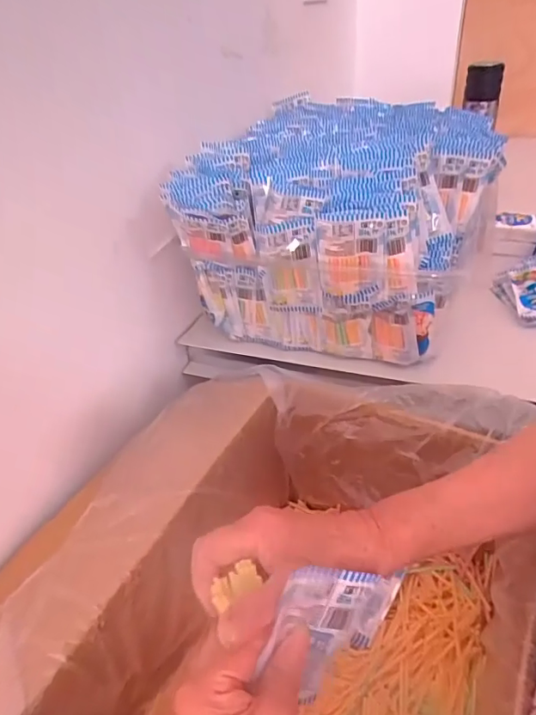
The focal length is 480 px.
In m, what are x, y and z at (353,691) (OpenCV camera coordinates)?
(0.078, 0.304, 0.440)

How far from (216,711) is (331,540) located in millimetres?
110

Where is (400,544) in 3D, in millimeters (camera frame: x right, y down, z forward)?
(83, 117, 301)

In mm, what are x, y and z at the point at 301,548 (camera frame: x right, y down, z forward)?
(20, 117, 295)

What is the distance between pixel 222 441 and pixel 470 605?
0.293 metres

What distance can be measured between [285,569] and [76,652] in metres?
0.150

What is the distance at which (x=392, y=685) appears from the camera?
0.444m

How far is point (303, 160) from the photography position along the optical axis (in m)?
0.533

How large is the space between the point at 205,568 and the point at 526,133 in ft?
4.850

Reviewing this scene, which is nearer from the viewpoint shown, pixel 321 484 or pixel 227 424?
pixel 227 424

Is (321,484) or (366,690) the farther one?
(321,484)

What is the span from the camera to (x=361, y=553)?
11.69 inches

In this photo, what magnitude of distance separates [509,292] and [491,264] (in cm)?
12.7

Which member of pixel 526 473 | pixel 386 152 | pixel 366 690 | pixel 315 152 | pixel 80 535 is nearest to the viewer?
pixel 526 473

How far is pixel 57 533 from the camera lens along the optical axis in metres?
0.402

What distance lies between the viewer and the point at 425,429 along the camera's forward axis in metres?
0.446

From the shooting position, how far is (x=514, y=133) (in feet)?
4.375

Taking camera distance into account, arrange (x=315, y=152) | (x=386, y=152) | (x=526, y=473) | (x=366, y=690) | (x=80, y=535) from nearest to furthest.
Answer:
(x=526, y=473)
(x=80, y=535)
(x=366, y=690)
(x=386, y=152)
(x=315, y=152)

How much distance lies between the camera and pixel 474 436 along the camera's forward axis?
1.404 ft

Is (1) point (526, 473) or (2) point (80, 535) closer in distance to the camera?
(1) point (526, 473)

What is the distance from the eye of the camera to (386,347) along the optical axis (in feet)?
1.751

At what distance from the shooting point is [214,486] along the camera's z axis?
0.424 meters

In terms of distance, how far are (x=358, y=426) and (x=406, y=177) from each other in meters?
0.255
